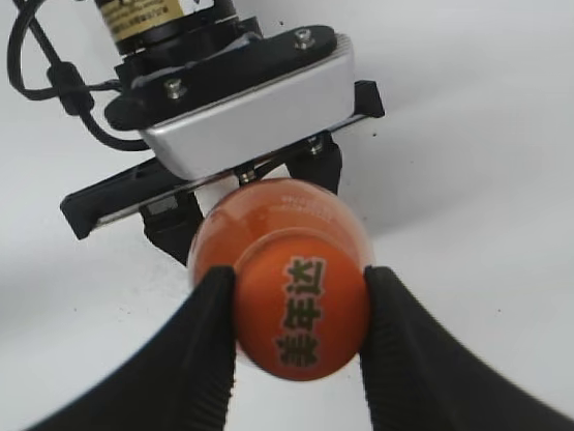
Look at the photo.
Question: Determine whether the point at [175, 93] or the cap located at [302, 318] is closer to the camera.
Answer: The cap located at [302, 318].

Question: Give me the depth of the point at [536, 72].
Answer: Around 0.345 m.

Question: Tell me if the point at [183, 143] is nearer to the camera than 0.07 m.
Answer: No.

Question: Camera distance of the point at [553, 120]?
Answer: Around 0.347 m.

